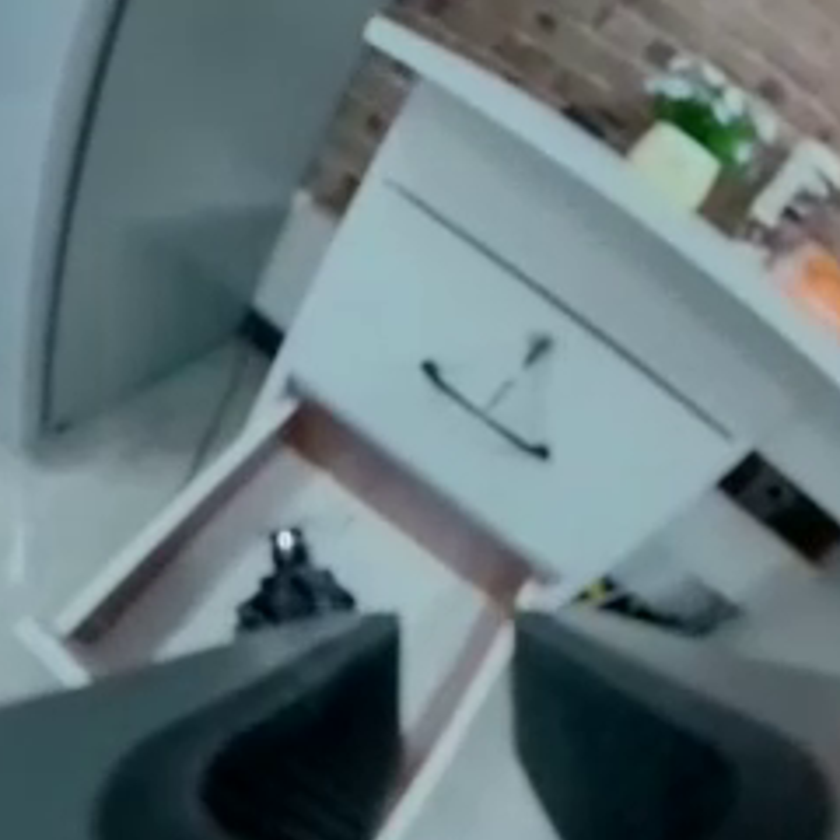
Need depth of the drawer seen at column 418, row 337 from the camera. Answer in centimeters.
37.6 centimeters.
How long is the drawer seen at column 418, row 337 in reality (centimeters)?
31.4 centimeters.
